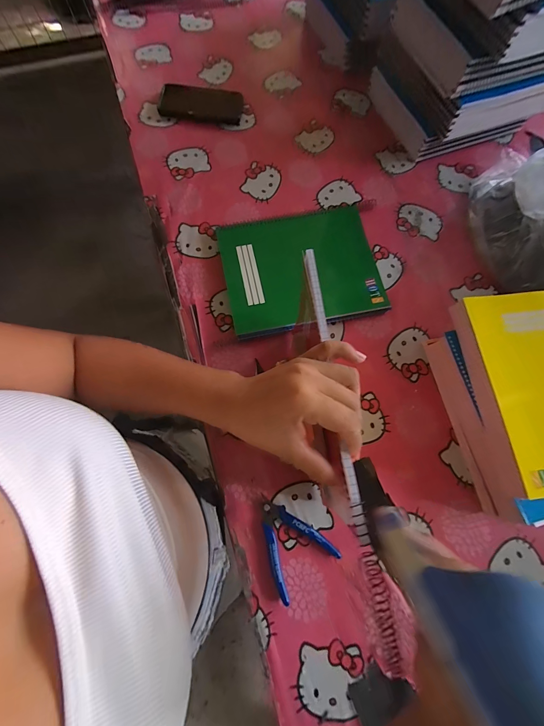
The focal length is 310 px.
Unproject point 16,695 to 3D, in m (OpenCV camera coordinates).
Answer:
(-0.103, 0.134, 0.124)

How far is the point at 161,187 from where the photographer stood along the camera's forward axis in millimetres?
567

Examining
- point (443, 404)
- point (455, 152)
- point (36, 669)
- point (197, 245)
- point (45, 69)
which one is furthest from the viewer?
point (45, 69)

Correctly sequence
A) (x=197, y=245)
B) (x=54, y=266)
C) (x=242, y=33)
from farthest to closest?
(x=54, y=266), (x=242, y=33), (x=197, y=245)

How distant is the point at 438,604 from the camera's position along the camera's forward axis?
15.3cm

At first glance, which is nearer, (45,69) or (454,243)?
(454,243)

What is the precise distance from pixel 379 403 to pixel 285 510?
0.204 metres

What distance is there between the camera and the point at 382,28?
0.575 m

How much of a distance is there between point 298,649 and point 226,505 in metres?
0.184

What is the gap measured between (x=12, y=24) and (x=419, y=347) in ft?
5.939

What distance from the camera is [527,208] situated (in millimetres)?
460

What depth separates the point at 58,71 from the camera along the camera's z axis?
1245 millimetres

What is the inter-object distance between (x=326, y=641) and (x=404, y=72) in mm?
961

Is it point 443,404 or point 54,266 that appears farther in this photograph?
point 54,266

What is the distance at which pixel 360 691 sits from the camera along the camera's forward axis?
35.4 cm

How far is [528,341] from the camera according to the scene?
40.1 centimetres

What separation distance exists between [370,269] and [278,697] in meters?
0.578

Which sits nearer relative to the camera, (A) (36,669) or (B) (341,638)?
(A) (36,669)

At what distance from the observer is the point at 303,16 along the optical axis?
731mm

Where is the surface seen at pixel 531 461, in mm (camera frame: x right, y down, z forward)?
(298, 112, 353)

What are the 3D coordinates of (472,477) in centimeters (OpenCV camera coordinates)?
(28.3, 16.0, 43.3)

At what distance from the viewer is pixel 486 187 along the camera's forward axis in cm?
56.1

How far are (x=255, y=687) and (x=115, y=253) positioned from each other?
2081mm
